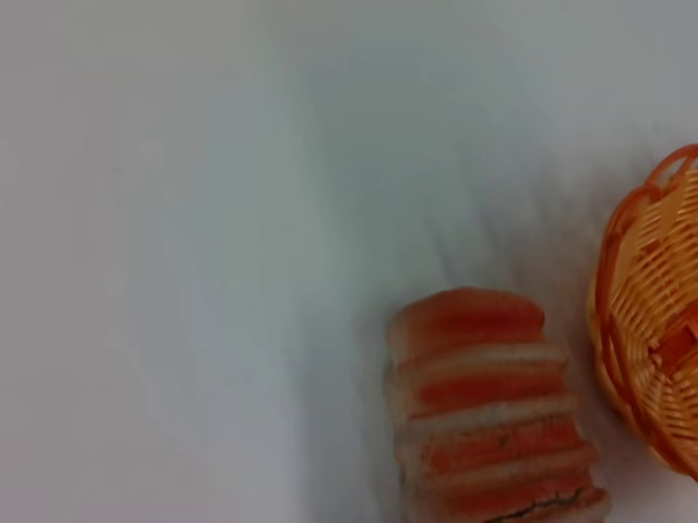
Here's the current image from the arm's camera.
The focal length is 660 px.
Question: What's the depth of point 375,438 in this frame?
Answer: ~212 millimeters

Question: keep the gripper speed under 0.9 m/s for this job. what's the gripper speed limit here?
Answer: the gripper has to stay under 0.9 m/s.

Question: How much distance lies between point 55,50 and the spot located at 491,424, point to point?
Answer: ~180 millimeters

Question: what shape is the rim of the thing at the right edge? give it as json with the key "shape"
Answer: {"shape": "rounded"}

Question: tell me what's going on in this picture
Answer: a mostly empty pale surface fills the view. near the bottom there's a ridged item with reddish and whitish bands, and an orange-tan wicker basket is partly cut off at the right edge.

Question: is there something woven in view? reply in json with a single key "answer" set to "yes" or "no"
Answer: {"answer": "yes"}

